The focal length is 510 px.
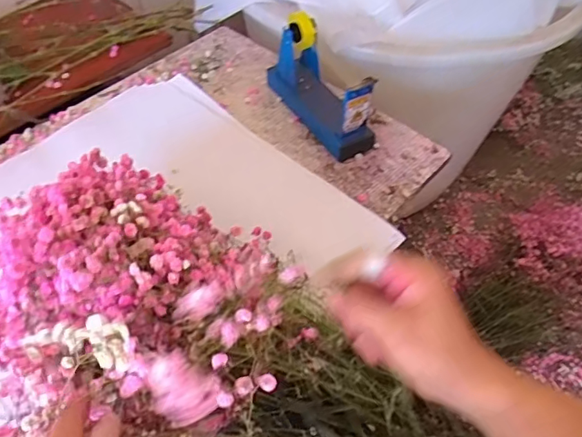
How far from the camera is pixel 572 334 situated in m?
1.223

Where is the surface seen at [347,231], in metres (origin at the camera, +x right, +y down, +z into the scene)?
(0.072, 0.017, 0.651)

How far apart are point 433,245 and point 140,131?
0.943 meters

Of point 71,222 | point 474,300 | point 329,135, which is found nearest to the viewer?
point 71,222

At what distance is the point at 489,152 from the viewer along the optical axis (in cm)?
163.1

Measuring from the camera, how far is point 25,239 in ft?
1.205

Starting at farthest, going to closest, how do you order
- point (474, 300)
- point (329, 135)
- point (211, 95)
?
1. point (474, 300)
2. point (211, 95)
3. point (329, 135)

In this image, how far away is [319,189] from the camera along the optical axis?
0.686 meters

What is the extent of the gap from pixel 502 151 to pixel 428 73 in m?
0.787

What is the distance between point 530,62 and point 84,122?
0.868 m

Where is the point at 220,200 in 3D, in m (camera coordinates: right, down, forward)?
(-0.096, -0.024, 0.694)

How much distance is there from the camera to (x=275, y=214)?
684 mm

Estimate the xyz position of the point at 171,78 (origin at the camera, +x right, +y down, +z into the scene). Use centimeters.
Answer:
(-19.4, -22.6, 82.1)

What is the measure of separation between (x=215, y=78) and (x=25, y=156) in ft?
1.033

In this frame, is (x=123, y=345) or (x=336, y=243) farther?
(x=336, y=243)

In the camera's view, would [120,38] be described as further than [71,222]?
Yes

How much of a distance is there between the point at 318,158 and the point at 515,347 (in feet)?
2.567

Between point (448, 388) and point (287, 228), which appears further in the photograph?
point (287, 228)

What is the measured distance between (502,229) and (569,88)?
2.489 ft

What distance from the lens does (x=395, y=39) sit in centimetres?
89.3

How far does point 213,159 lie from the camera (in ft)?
2.346

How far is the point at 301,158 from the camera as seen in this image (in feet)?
2.369

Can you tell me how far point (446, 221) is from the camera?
1.470 meters
